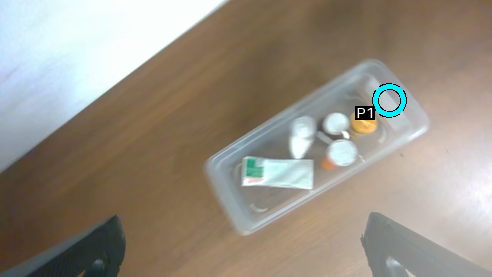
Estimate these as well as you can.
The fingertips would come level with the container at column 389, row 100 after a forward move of 31.9cm.
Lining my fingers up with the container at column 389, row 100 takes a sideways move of 23.1cm right.
